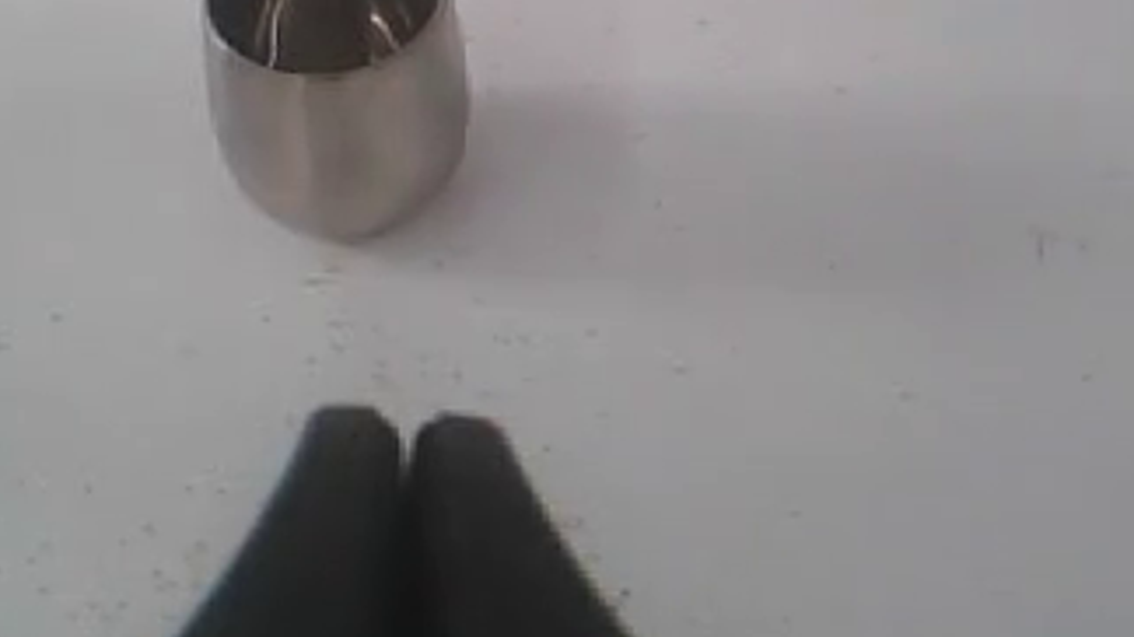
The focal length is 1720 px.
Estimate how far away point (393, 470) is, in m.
0.11
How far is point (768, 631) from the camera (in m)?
0.41
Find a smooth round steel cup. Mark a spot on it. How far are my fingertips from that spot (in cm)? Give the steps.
Where the fingertips would meet: at (397, 545), depth: about 12.0 cm
Smooth round steel cup: at (334, 43), depth: about 50.5 cm
Ahead = object depth - fingertip depth = 50.5 - 12.0 = 38.5 cm
Right of the fingertips: about -2.0 cm
Down from the fingertips: about -4.5 cm
Straight-line distance = sqrt(ahead^2 + right^2 + down^2) = sqrt(38.5^2 + (-2.0)^2 + (-4.5)^2) = 38.8 cm
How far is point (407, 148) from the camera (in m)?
0.47
